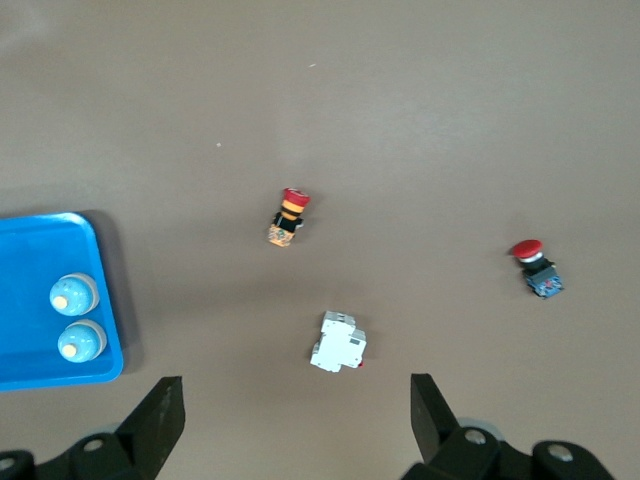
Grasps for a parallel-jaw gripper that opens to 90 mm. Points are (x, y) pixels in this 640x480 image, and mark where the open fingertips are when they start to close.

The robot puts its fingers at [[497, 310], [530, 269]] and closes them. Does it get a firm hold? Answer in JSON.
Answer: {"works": false, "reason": "finger_hits_object"}

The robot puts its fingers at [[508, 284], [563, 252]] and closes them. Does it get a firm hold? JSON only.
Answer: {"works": true}

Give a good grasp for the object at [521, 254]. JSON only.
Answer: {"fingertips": [[514, 277], [554, 256]]}

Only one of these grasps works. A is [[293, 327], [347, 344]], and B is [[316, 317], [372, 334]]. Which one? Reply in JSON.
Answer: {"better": "B", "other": "finger_hits_object"}

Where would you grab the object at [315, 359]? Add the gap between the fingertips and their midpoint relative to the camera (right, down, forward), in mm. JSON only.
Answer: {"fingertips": [[309, 339], [370, 340]], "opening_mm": 90, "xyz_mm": [26, 147, 579]}

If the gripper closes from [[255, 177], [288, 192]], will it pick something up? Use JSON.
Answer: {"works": false, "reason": "finger_hits_object"}

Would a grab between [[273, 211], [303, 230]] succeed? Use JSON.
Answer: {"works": true}

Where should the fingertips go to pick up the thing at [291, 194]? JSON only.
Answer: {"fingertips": [[271, 209], [309, 225]]}

